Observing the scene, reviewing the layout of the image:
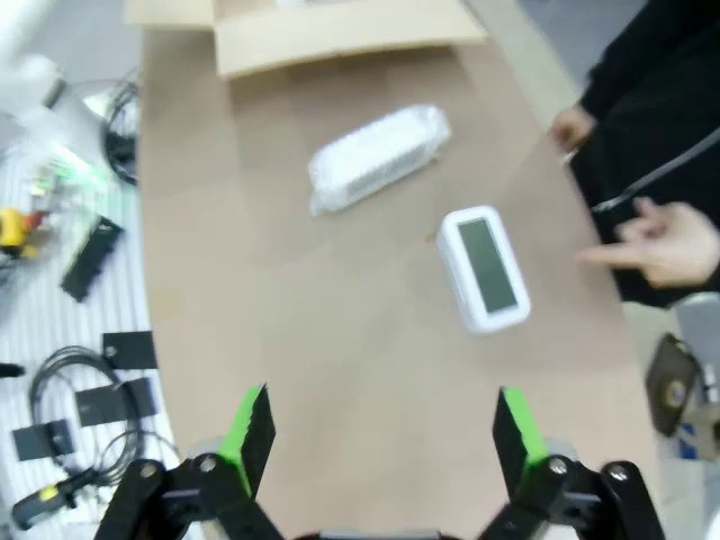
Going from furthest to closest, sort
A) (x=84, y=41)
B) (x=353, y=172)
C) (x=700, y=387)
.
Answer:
(x=84, y=41), (x=700, y=387), (x=353, y=172)

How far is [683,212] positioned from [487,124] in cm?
30.7

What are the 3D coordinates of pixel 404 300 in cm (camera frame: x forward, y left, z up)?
(47.2, -5.1, -2.5)

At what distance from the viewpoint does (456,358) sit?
1.504 feet

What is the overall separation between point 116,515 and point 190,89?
2.003 feet

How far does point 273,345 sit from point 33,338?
0.51 metres

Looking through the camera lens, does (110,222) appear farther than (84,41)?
No

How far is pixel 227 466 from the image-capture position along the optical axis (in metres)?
0.10

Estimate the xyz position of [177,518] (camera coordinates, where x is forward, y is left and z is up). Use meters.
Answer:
(0.087, 0.048, -0.063)

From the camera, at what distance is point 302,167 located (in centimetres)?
50.8

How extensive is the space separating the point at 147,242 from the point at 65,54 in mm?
1948

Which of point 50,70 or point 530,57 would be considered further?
point 530,57

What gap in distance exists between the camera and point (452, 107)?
547mm

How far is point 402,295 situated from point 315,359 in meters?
0.12

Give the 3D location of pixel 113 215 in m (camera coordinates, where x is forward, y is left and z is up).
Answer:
(0.630, 0.441, 0.114)

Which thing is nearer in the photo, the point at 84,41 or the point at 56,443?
the point at 56,443

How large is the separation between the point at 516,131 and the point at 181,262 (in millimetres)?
496

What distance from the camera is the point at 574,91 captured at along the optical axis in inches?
63.17

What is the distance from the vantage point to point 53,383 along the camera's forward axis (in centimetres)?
54.8

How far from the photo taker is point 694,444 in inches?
47.41

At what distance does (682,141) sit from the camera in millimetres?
391

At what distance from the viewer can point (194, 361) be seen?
442 millimetres

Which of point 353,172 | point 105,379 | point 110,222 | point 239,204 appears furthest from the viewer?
point 110,222
